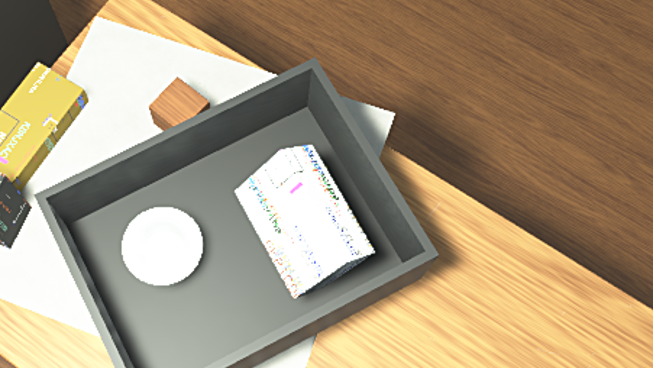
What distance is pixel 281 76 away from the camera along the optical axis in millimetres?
1090

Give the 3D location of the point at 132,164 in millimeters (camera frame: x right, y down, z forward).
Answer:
(-249, -25, 1061)

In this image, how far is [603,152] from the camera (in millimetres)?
2125

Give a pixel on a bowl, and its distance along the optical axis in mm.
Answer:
(162,245), 1117 mm

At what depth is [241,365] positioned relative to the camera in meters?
1.009

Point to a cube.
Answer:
(177, 105)

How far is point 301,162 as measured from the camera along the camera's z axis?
3.457 feet

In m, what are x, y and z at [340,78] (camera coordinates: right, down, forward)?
(0.033, -0.264, 2.146)

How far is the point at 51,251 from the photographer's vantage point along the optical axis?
1110 millimetres

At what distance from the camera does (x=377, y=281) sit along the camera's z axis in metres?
1.006

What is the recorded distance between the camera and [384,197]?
1.074 meters

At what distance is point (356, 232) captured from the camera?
1051 mm
